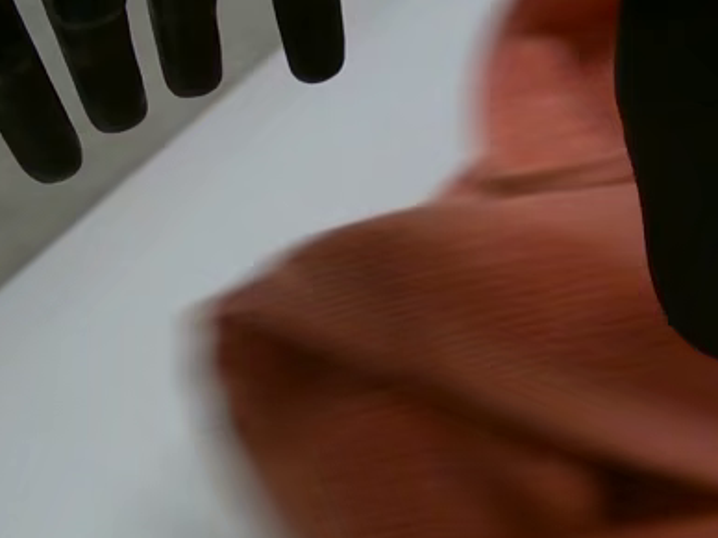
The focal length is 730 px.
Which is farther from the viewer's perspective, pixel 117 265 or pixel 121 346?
pixel 117 265

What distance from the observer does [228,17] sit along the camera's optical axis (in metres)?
0.81

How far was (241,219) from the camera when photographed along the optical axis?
498 mm

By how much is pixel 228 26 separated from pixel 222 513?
650 mm

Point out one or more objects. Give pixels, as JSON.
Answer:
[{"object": "orange towel", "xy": [554, 464]}]

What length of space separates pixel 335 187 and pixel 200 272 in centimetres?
10.2

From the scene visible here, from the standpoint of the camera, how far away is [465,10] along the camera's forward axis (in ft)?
2.04

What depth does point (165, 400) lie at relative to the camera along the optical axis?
364 mm

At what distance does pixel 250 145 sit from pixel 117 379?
274mm

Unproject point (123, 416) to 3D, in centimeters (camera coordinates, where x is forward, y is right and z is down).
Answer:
(37.1, -12.4, 7.8)

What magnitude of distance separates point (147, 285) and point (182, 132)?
12.94 inches

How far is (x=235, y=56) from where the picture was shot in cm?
82.1

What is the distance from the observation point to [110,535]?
11.86 inches

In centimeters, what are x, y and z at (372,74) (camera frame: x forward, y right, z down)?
(60.5, 1.0, -15.9)

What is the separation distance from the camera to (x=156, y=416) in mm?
356

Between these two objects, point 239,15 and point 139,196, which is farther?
point 239,15

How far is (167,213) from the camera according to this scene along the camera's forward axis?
1.912ft
